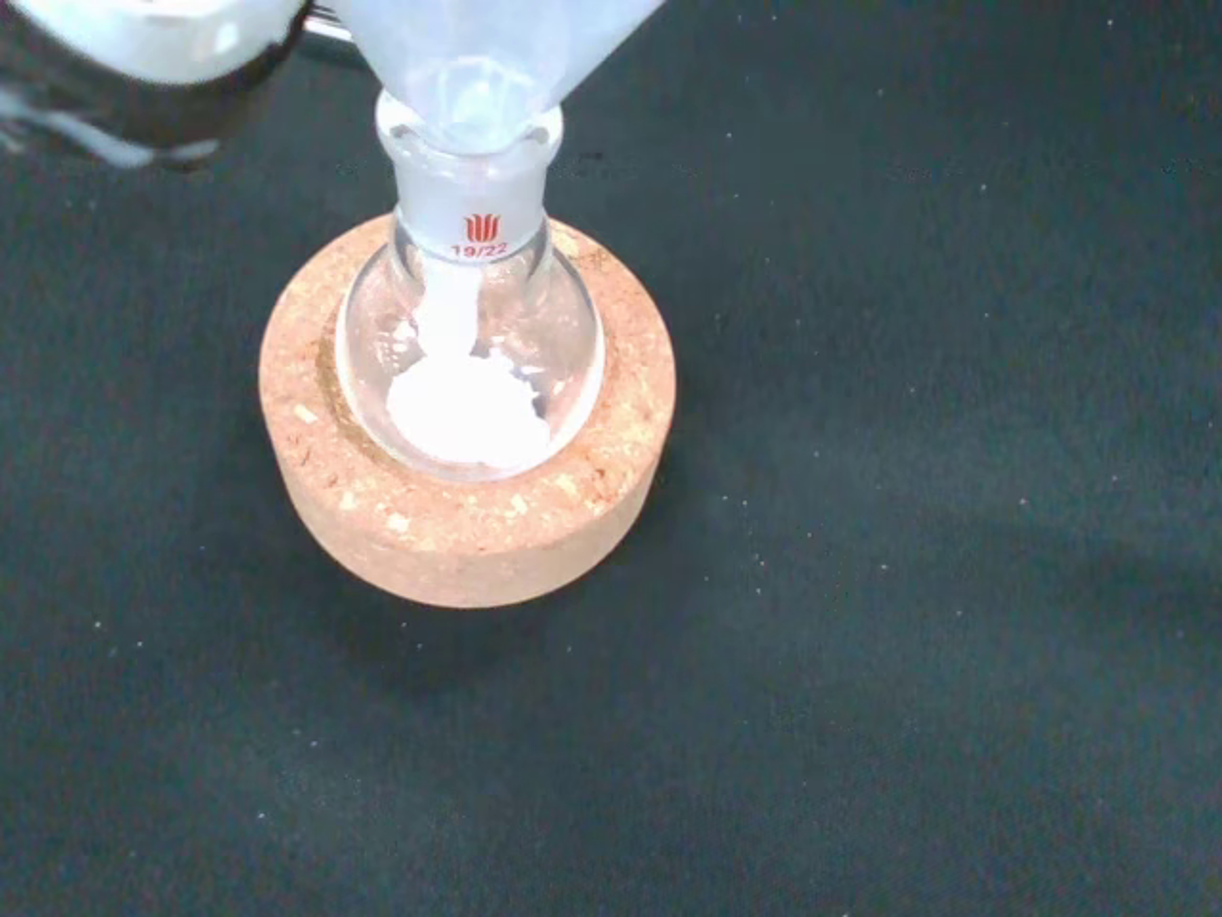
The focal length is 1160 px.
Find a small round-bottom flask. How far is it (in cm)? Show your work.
Position in the image: (468, 335)
Endpoints: (357, 280), (590, 303)
Apparent size = sqrt((590 - 357)^2 + (303 - 280)^2) = 234 px
True size: about 4.2 cm
Depth = focal length * true size / apparent size = 1160 * 4.2 / 234 = 20.8 cm
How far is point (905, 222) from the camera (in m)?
0.293
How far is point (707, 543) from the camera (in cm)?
24.5
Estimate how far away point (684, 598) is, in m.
0.239
